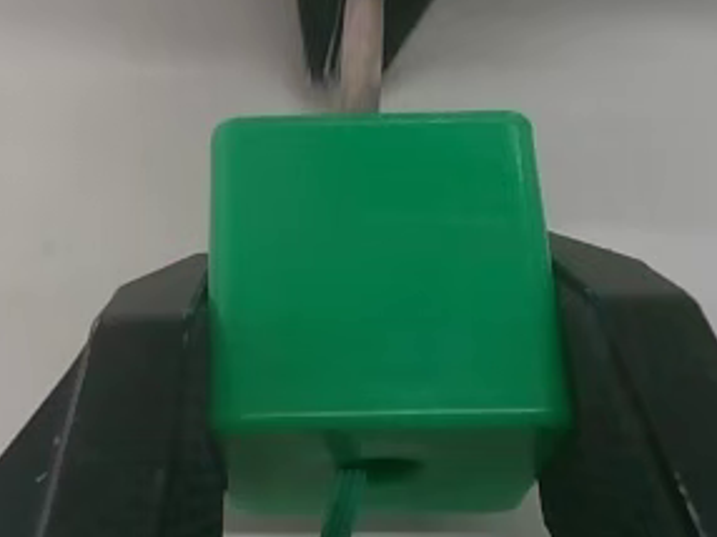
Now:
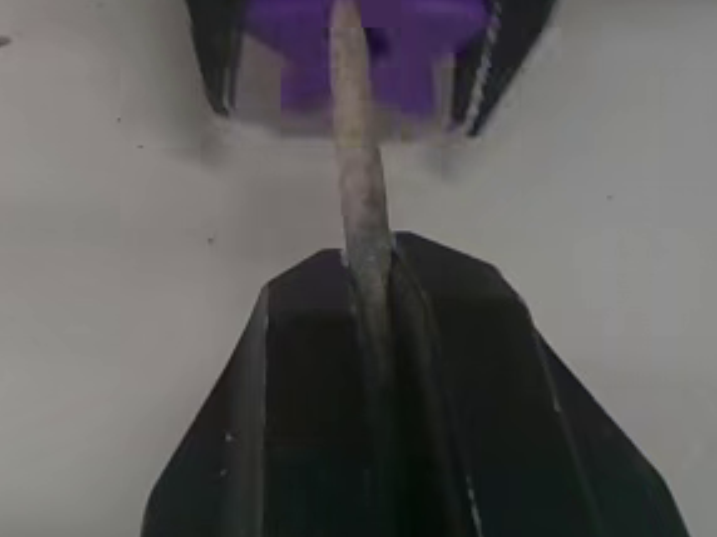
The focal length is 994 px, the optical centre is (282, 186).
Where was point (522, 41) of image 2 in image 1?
moved
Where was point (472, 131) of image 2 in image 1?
moved
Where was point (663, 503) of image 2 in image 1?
on the gripper
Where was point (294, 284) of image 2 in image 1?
on the gripper
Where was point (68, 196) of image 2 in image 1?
hidden
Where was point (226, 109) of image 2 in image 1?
moved
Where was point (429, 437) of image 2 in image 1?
on the gripper
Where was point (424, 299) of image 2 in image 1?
on the gripper
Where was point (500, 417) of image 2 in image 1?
on the gripper
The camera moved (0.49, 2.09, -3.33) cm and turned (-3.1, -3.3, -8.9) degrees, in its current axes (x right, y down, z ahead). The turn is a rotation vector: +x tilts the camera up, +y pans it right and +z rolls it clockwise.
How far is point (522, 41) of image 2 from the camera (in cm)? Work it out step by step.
In image 1: it moved, so can't triangulate
Estimated depth ≈ 12.5 cm
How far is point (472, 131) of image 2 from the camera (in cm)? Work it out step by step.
In image 1: it moved, so can't triangulate
Estimated depth ≈ 13.7 cm
